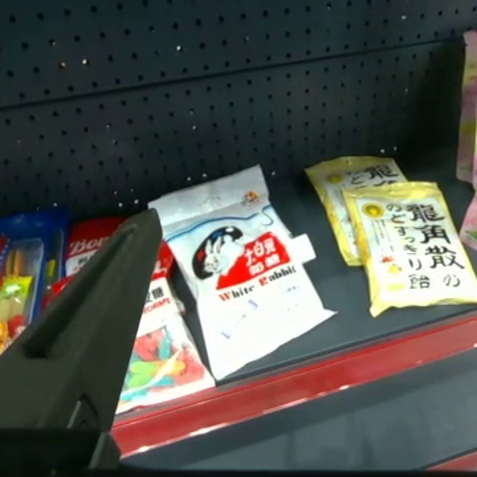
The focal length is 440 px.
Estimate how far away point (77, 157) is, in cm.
51.3
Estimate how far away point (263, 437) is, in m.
0.77
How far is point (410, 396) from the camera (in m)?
0.82
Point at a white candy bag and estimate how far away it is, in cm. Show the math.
Location: (236, 249)
Edges: (189, 288), (307, 244)
Size in pixels = sqrt((307 - 189)^2 + (288 - 244)^2) = 126 px
Real size: about 14.0 cm
Depth = focal length * real size / size in pixels = 440 * 14.0 / 126 = 48.9 cm
